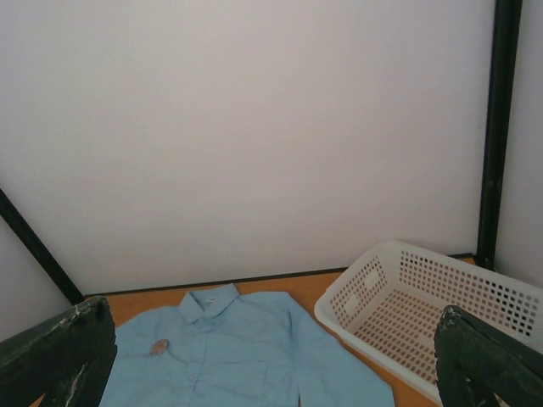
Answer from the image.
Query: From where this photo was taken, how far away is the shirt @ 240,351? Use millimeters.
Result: 708 millimeters
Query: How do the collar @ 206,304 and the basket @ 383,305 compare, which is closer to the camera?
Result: the basket
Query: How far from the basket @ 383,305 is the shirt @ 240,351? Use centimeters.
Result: 32.3 centimeters
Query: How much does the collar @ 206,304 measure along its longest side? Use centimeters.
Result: 16.1 centimeters
